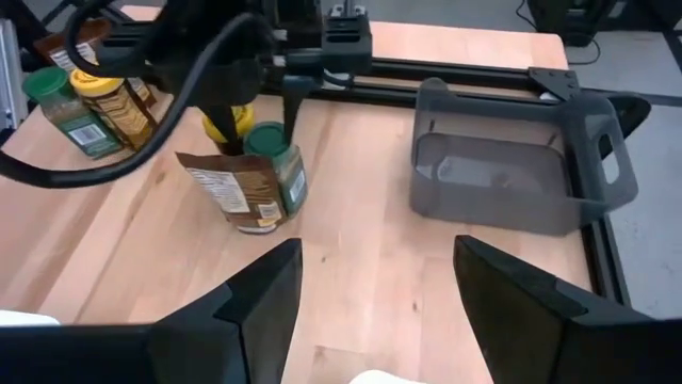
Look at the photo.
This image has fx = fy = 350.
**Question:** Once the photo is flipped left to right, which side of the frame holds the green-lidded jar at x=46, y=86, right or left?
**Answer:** right

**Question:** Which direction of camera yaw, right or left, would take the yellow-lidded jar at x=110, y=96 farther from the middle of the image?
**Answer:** right

